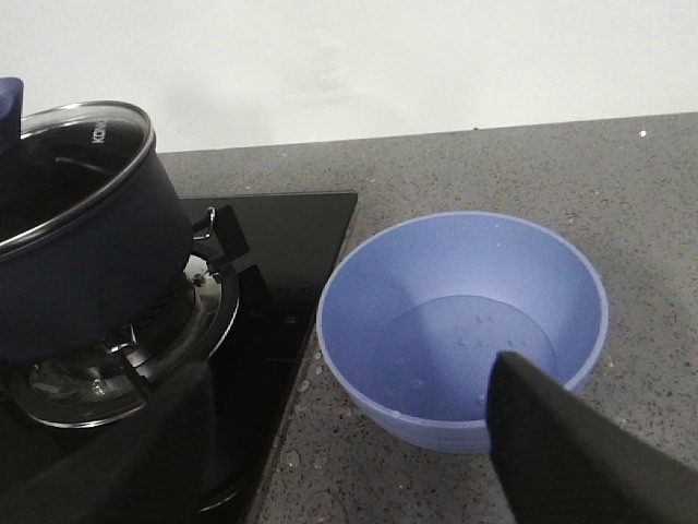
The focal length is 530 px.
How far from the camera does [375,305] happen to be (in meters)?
0.339

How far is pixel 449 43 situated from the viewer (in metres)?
0.496

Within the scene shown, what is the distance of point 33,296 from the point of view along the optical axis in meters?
0.284

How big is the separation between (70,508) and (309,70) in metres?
0.520

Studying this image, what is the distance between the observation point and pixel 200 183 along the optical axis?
565mm

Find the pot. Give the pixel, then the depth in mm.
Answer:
(76, 251), 283 mm

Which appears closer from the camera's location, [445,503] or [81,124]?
[445,503]

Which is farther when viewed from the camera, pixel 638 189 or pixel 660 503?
pixel 638 189

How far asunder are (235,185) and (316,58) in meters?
0.151

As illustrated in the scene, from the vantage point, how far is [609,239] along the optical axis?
1.264 feet

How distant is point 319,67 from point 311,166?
0.321 ft

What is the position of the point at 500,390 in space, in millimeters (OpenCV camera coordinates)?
(29, 27, 105)

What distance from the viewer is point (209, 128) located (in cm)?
60.9

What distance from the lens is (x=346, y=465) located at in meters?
0.300

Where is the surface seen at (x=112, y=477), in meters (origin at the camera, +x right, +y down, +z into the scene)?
(-0.032, 0.030, 0.071)

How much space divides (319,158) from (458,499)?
1.211 ft

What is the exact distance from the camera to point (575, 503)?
76mm

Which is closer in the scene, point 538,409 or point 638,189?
point 538,409
